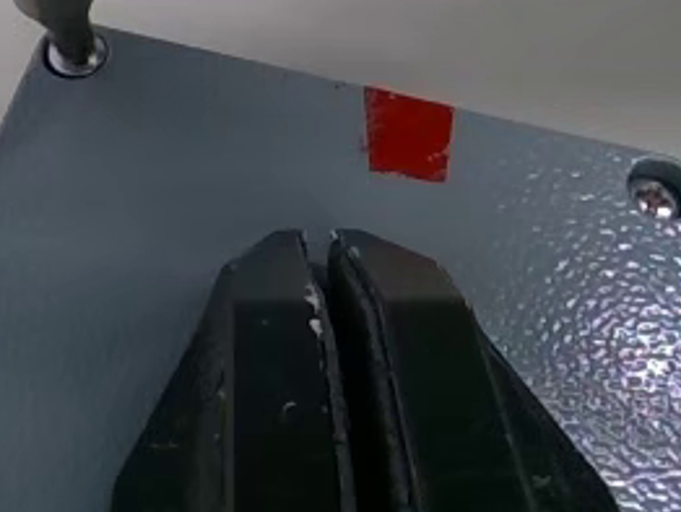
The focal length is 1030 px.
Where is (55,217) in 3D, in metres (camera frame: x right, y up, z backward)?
(-0.028, 0.004, -0.099)

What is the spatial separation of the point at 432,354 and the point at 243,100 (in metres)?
0.042

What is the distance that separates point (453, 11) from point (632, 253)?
87 mm

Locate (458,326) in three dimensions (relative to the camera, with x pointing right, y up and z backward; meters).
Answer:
(0.009, -0.005, -0.082)

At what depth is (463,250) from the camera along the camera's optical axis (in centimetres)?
10.3

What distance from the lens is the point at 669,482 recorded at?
9.6cm

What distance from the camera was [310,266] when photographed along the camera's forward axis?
0.093m

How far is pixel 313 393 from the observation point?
0.073 metres

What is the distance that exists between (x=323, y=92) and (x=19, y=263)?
0.119 feet

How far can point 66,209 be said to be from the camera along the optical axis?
10.0cm

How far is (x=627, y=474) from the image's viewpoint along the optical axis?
3.74 inches

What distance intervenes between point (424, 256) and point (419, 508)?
0.118 ft

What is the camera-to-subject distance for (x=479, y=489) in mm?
64

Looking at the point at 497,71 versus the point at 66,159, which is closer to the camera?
the point at 66,159

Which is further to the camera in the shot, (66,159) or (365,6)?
(365,6)

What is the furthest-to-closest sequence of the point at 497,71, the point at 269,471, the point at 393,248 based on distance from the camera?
the point at 497,71
the point at 393,248
the point at 269,471

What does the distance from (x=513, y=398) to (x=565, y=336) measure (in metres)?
0.026

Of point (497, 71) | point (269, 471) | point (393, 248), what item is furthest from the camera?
point (497, 71)

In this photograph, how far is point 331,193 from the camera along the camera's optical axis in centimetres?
10.4

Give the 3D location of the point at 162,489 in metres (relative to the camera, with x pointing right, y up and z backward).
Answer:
(-0.012, -0.016, -0.068)

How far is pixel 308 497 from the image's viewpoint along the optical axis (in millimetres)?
64

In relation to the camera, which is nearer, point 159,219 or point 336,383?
point 336,383
